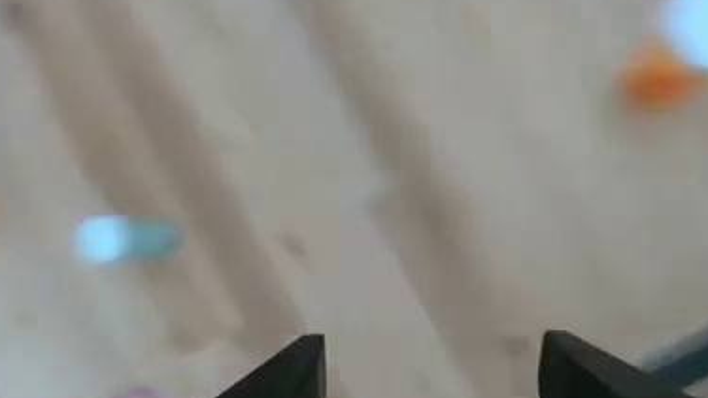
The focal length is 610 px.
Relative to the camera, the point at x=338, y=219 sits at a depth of 385 millimetres.
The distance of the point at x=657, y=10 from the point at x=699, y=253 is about 145 millimetres.
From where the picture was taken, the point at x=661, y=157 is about 353 millimetres away.
